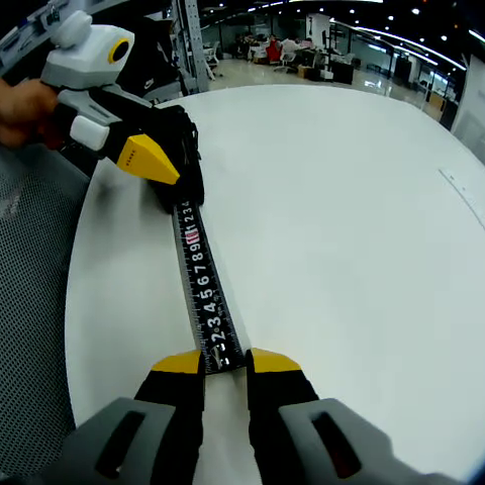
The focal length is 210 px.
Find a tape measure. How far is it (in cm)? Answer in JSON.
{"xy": [209, 313], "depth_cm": 12.7}
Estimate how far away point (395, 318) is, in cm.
12.2
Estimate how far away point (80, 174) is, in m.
0.255
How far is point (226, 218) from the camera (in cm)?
18.8
